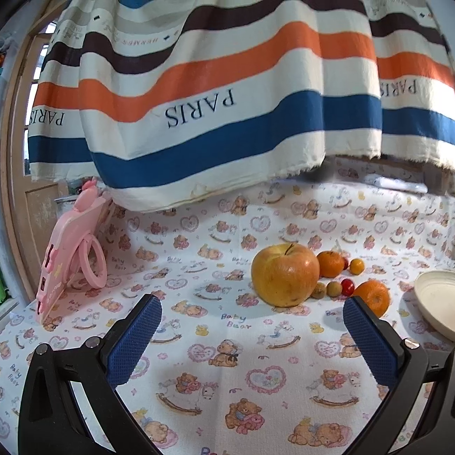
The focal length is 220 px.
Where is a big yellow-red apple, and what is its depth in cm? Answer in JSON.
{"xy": [285, 274], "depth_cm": 24.5}
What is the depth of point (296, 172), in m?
0.281
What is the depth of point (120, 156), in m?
0.305
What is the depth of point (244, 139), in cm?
31.8
